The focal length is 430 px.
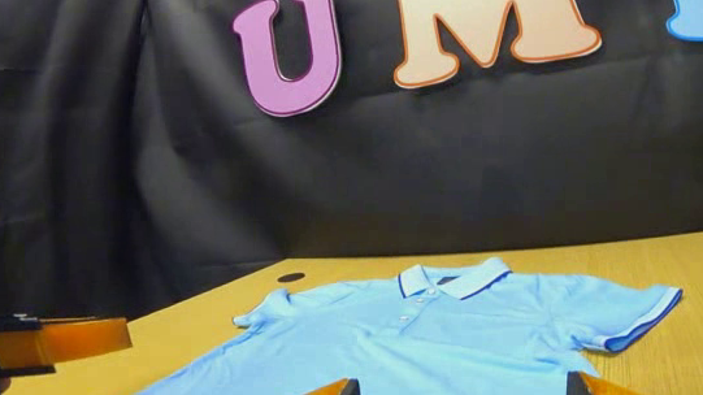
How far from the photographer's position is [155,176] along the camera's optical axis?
1.057m

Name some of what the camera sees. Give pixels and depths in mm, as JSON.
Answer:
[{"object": "sleeve", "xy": [630, 312], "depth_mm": 321}]

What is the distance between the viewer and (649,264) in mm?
444

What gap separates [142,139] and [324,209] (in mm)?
633

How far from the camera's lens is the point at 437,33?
66.4 centimetres

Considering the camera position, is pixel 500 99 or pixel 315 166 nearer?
pixel 500 99

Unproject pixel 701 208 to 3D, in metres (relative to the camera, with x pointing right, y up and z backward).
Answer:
(0.553, -0.020, -0.495)

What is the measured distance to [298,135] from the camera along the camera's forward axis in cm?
83.3

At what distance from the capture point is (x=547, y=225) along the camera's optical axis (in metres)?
0.638

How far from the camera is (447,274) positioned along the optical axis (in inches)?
23.58

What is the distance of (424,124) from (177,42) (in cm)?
75.9

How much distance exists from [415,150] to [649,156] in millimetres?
399

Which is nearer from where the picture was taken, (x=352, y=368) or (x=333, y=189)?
(x=352, y=368)

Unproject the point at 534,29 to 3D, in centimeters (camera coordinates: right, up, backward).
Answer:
(28.2, 31.8, -58.1)

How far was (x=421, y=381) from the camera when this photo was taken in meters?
0.324

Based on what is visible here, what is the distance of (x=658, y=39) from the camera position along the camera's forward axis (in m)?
0.479

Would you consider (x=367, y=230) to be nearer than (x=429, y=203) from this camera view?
No

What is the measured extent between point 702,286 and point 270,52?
0.892 m
